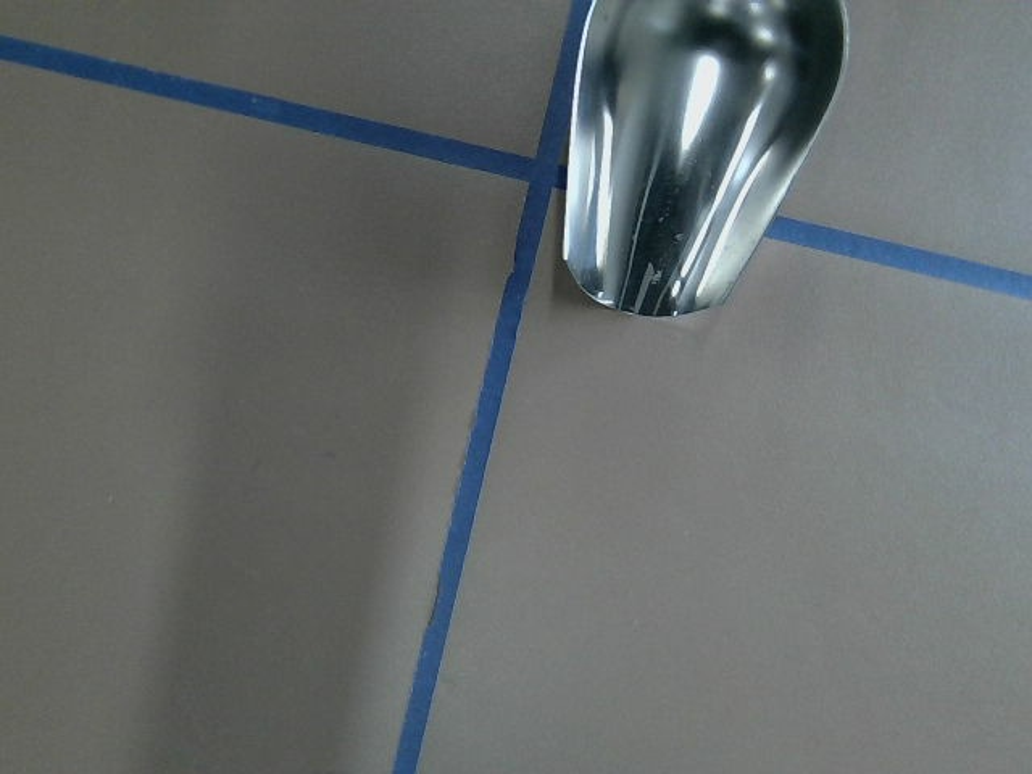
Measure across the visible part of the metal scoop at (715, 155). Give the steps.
Real size ~ 8.8 cm
Edge pixels: (572, 146), (802, 161)
Size in the image = sqrt((802 - 572)**2 + (161 - 146)**2) = 230 px
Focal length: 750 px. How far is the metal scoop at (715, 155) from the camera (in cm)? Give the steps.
Depth = focal length * real size / size in the image = 750 * 8.8 / 230 = 28.7 cm
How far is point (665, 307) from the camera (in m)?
0.304
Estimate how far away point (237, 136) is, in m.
0.316
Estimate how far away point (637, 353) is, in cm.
32.2
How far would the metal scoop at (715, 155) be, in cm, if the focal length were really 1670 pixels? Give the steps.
Depth = focal length * real size / size in the image = 1670 * 8.8 / 230 = 63.9 cm
